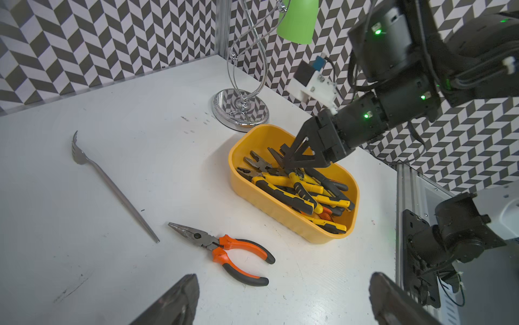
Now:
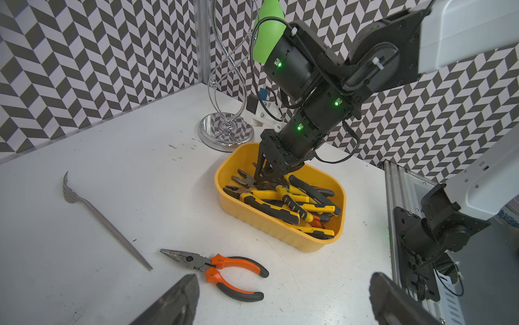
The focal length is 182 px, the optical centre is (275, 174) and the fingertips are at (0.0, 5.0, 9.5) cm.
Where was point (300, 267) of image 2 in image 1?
[306, 257]
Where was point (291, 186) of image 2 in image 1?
[305, 175]
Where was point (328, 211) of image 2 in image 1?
[342, 206]
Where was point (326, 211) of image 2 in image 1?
[340, 206]
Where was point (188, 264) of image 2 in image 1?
[196, 241]
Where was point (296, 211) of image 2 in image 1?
[309, 201]
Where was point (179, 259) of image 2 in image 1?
[187, 234]
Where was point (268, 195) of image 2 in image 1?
[280, 181]
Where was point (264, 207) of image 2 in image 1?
[277, 193]
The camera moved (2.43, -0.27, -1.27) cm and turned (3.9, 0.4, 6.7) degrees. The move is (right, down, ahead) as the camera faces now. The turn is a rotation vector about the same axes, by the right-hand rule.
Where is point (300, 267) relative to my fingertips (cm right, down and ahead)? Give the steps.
Match in image 1: (306, 257)
Lens distortion: small
Without the rotation = (306, 257) rotated by (-3.9, -0.4, -6.7) degrees = (316, 268)
Parallax in x = 316 - 300 = 16 px
Pixels from centre = 316 - 275 = 41 px
Depth = (focal length * move right - pixels from centre * move ahead) / parallax = (182 * 2.43 - 41 * (-1.27)) / 16 = (442.26 - (-52.07)) / 16 = 494.33 / 16 = 30.9 cm
Right of the camera: about 4.2 cm
Down from the camera: about 14.7 cm
Offset = (right, down, depth) - fingertips = (4.2, 14.7, 30.9) - (0.0, 5.0, 9.5) = (4.2, 9.7, 21.4) cm
Would the fingertips close on that exact spot? no
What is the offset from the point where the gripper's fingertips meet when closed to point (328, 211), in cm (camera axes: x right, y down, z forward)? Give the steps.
Match in image 1: (342, 206)
Lens distortion: small
Without the rotation = (342, 206) rotated by (-3.9, -0.4, -6.7) degrees = (345, 211)
Parallax in x = 345 - 328 = 17 px
Pixels from centre = 345 - 275 = 70 px
Depth = (focal length * move right - pixels from centre * move ahead) / parallax = (182 * 2.43 - 70 * (-1.27)) / 17 = (442.26 - (-88.9)) / 17 = 531.16 / 17 = 31.2 cm
Right of the camera: about 9.0 cm
Down from the camera: about 5.9 cm
Offset = (right, down, depth) - fingertips = (9.0, 5.9, 31.2) - (0.0, 5.0, 9.5) = (9.0, 0.9, 21.7) cm
Would the fingertips close on that exact spot? no
